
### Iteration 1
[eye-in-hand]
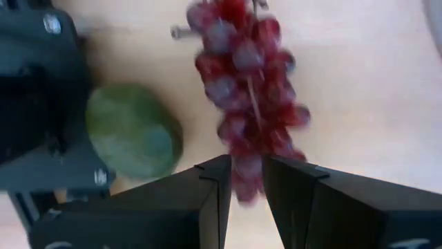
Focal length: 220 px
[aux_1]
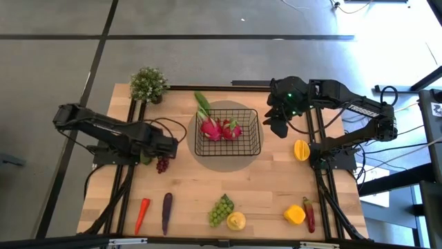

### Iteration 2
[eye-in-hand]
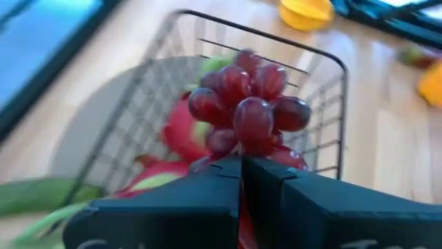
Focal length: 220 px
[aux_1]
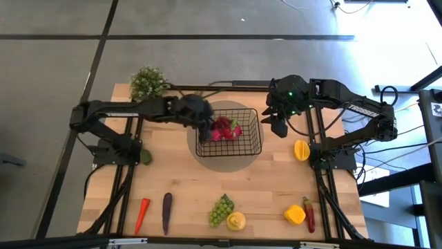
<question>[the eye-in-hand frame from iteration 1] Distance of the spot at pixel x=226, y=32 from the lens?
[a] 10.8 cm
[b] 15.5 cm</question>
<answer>a</answer>
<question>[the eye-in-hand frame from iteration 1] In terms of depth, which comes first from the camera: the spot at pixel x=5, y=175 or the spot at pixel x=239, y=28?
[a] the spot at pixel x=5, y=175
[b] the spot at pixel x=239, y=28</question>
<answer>b</answer>
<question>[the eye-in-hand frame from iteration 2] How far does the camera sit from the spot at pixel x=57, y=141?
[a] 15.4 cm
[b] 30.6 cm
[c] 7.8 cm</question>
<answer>b</answer>
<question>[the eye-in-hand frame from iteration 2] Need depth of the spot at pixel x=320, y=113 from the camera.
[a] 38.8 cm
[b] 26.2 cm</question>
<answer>a</answer>
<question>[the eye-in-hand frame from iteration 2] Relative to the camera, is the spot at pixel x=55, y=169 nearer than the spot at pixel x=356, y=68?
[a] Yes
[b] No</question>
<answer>a</answer>
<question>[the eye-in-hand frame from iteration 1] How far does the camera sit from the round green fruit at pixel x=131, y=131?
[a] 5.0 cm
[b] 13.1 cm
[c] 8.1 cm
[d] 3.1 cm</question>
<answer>b</answer>
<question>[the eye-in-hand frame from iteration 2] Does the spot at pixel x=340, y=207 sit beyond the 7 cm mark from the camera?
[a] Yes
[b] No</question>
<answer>b</answer>
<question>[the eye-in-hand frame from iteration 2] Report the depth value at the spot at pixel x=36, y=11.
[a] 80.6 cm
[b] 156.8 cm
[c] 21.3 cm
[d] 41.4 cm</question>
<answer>d</answer>
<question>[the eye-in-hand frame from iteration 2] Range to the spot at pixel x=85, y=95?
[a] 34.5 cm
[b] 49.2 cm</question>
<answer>a</answer>
